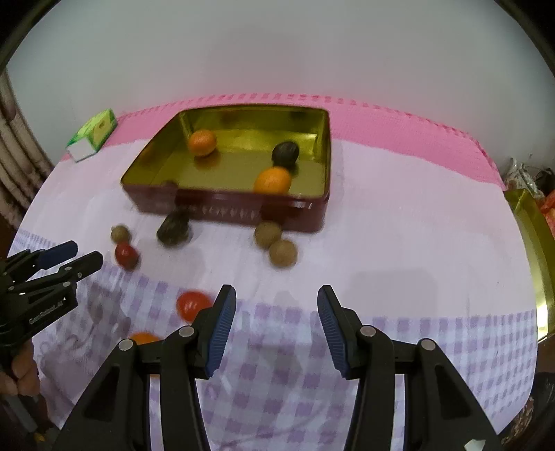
From where the picture was taken, point (331, 369) is about 14.4 cm away.
As the crow flies, point (152, 203) to point (418, 273) is 29.7 cm.
From where the picture was taken, point (398, 293) is about 17.3 cm away.
The image puts point (152, 203) at a depth of 21.3 cm.
A string stretched from point (310, 251) to point (269, 98) would measure 34.6 cm.
The segment joining point (398, 293) and point (331, 369) has a length of 9.3 cm.
Between point (418, 273) and point (269, 98), the one that lies farther from the camera is point (269, 98).
Looking through the camera, point (413, 105) is about 32.2 cm away.
